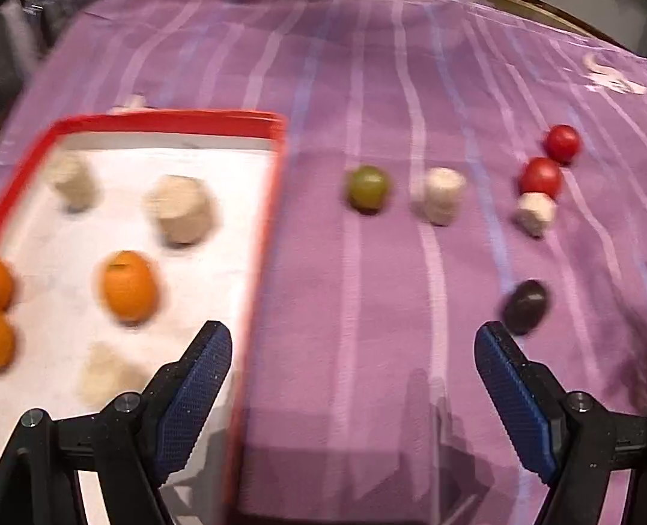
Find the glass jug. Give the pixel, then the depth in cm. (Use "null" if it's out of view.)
null
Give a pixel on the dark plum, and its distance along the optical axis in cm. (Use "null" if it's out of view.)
(525, 305), 15.9 cm
